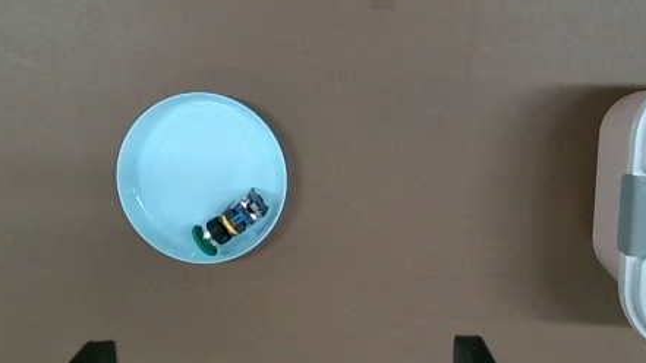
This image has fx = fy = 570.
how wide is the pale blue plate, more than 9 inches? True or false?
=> false
